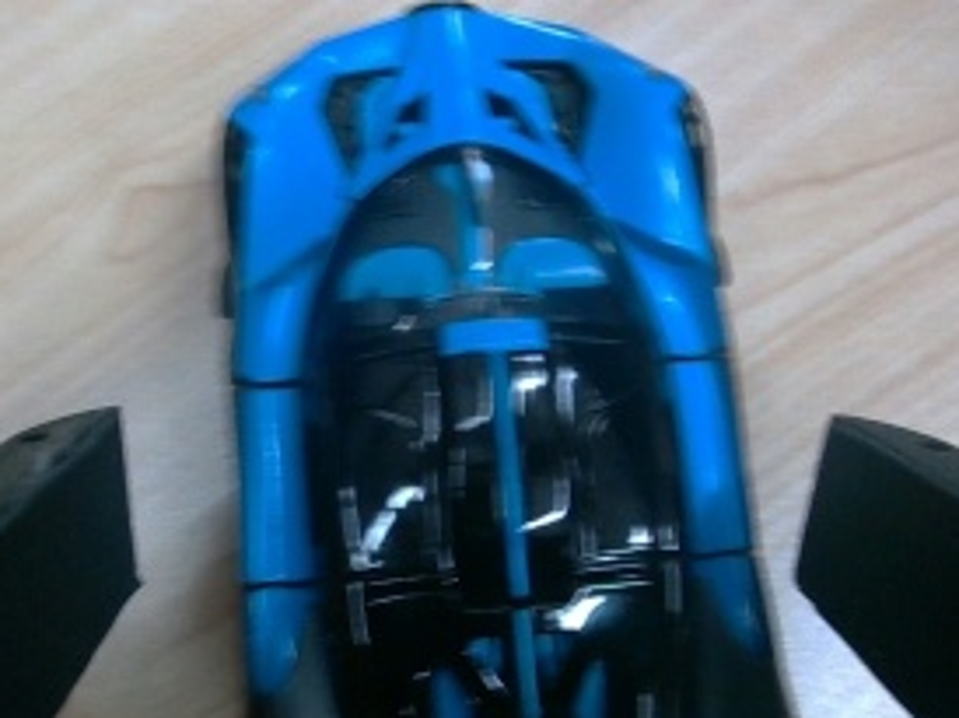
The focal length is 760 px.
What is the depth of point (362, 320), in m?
0.10
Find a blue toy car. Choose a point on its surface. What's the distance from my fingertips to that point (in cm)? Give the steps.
Where the fingertips would meet: at (460, 471), depth ~ 11.4 cm
Blue toy car: at (516, 688), depth ~ 7.5 cm
Forward = object depth - fingertip depth = 7.5 - 11.4 = -3.9 cm
Right of the fingertips ~ 0.2 cm
Down from the fingertips ~ 1.9 cm
Straight-line distance = sqrt(forward**2 + right**2 + down**2) = sqrt((-3.9)**2 + 0.2**2 + 1.9**2) = 4.3 cm
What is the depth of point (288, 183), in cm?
10.3
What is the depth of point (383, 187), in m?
0.10
